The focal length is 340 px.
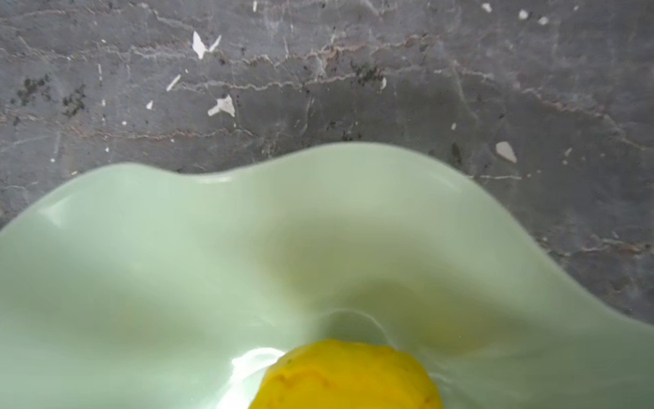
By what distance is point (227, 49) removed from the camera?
0.143 meters

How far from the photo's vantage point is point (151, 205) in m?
0.078

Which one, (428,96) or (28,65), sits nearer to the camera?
(428,96)

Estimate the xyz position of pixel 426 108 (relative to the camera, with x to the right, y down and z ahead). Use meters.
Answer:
(0.038, -0.034, 0.131)

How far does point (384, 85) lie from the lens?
133 millimetres

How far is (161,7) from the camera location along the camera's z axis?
14.7cm

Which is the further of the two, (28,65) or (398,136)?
(28,65)

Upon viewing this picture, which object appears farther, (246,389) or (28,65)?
(28,65)

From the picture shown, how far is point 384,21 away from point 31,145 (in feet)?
0.500

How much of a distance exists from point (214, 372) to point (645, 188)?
16.9 centimetres

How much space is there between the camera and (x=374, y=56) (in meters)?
0.134

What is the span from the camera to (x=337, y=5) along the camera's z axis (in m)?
0.137

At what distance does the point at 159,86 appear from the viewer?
14.6 cm

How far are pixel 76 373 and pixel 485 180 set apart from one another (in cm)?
14.6

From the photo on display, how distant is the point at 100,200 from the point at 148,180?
0.014 metres

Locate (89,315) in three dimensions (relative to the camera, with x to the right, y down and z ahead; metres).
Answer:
(-0.064, 0.029, 0.093)

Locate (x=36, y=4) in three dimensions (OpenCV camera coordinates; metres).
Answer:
(-0.118, -0.076, 0.155)

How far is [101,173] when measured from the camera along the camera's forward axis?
0.250 ft

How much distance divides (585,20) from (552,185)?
57mm

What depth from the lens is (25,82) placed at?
0.508ft

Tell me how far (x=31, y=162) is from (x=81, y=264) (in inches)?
3.82
